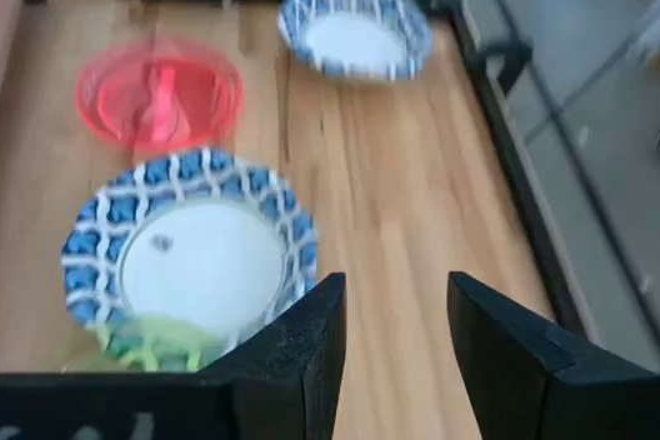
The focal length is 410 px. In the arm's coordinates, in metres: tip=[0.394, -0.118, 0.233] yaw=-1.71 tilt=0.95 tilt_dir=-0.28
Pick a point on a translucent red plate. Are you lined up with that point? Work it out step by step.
Translucent red plate: pixel (159, 88)
Where the gripper would land, going straight down: (316, 409)
Offset right in the picture ≈ -0.187 m
Offset up in the picture ≈ 0.301 m
Picture right, in the arm's axes = (cos(yaw), sin(yaw)) = (cos(-1.71), sin(-1.71)) = (-0.139, -0.990)
Picture up, in the arm's axes = (-sin(yaw), cos(yaw)) = (0.990, -0.139)
Move = offset right × picture right + offset up × picture up = -0.187 × (-0.139, -0.990) + 0.301 × (0.990, -0.139) = (0.324, 0.143) m
Goal = tip + move = (0.394, -0.118) + (0.324, 0.143) = (0.718, 0.025) m
Distance to move = √(0.324² + 0.143²) = 0.354 m
Lined up (within 0.02 m)? 0.354 ≥ 0.02, so no
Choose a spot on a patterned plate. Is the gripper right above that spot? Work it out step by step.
Patterned plate: pixel (189, 251)
Where the gripper would land, going straight down: (316, 409)
Offset right in the picture ≈ -0.117 m
Offset up in the picture ≈ 0.119 m
Picture right, in the arm's axes = (cos(yaw), sin(yaw)) = (cos(-1.71), sin(-1.71)) = (-0.139, -0.990)
Picture up, in the arm's axes = (-sin(yaw), cos(yaw)) = (0.990, -0.139)
Move = offset right × picture right + offset up × picture up = -0.117 × (-0.139, -0.990) + 0.119 × (0.990, -0.139) = (0.134, 0.099) m
Goal = tip + move = (0.394, -0.118) + (0.134, 0.099) = (0.528, -0.019) m
Distance to move = √(0.134² + 0.099²) = 0.167 m
Lined up (within 0.02 m)? 0.167 ≥ 0.02, so no
